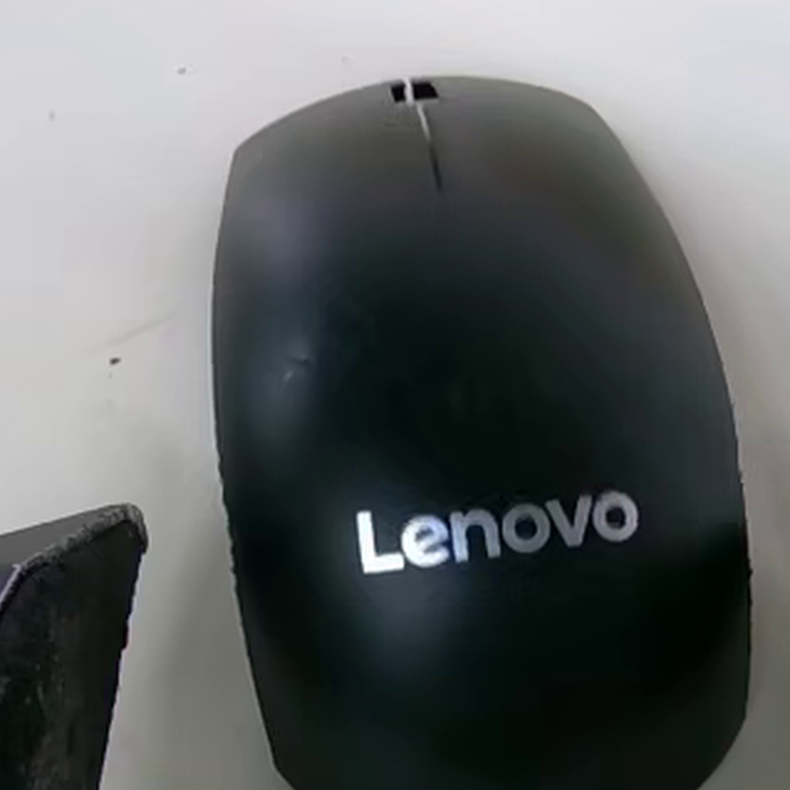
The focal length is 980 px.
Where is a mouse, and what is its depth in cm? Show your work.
Location: (476, 447)
Edges: (223, 498), (734, 438)
Size in pixels = √((734 − 223)² + (498 − 438)²) = 515 px
Physical size ≈ 5.5 cm
Depth = focal length × physical size / size in pixels = 980 × 5.5 / 515 = 10.5 cm
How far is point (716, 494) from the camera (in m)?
0.097
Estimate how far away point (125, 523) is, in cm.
10.2
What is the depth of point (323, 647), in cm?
9.3
